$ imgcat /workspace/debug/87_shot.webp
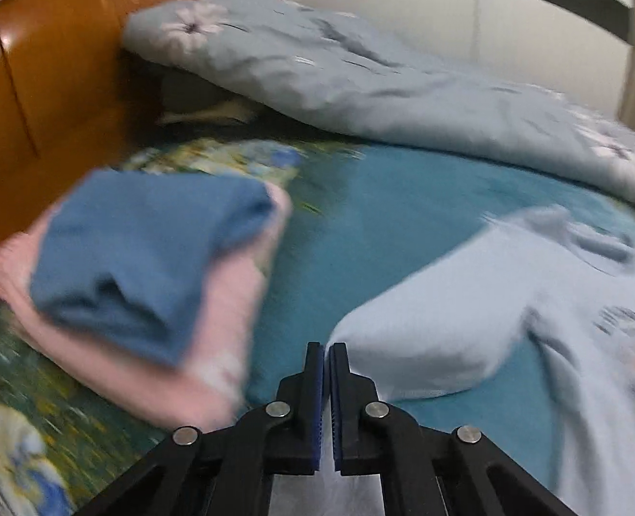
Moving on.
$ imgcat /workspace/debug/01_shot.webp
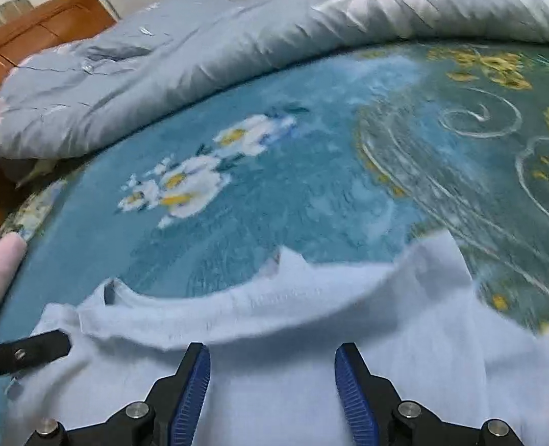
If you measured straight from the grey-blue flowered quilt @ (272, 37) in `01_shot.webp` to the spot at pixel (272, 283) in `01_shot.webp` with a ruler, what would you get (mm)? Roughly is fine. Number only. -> 377
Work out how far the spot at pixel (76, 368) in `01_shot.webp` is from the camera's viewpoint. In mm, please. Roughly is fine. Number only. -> 174
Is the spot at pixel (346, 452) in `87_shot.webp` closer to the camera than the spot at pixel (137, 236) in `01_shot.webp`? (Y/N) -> Y
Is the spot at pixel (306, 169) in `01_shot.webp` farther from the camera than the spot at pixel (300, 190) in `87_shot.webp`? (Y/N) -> N
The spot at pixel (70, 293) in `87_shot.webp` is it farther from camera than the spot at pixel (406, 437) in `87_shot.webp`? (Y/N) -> Y
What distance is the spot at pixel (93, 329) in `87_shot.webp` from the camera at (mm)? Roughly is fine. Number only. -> 141
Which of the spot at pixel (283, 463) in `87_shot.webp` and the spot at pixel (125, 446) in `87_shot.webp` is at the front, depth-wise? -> spot at pixel (283, 463) in `87_shot.webp`
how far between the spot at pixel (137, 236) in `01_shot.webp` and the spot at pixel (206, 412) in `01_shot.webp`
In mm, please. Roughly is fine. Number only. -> 199
